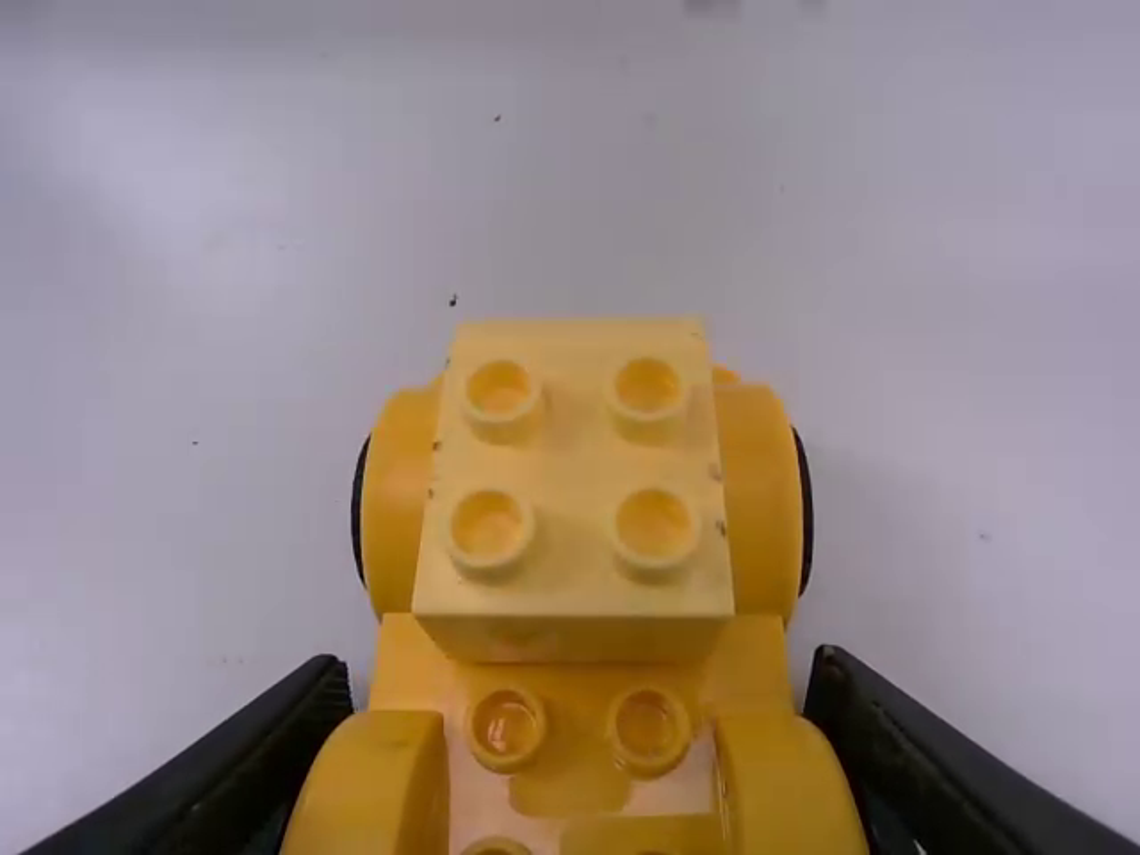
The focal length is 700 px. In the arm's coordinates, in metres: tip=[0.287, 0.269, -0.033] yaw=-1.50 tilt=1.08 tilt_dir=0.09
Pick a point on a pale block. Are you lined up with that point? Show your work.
Pale block: pixel (570, 464)
Where the gripper would land, going straight down: (577, 691)
Error right in the picture ≈ 0.001 m
Error up in the picture ≈ 0.014 m
Picture right, in the arm's axes = (cos(yaw), sin(yaw)) = (cos(-1.50), sin(-1.50)) = (0.071, -0.997)
Picture up, in the arm's axes = (-sin(yaw), cos(yaw)) = (0.997, 0.071)
Move = error right * picture right + error up * picture up = 0.001 * (0.071, -0.997) + 0.014 * (0.997, 0.071) = (0.014, 0.000) m
Goal = tip + move = (0.287, 0.269) + (0.014, 0.000) = (0.301, 0.269) m
Distance to move = sqrt(0.014^2 + 0.000^2) = 0.014 m
Lined up (within 0.02 m)? 0.014 < 0.02, so yes
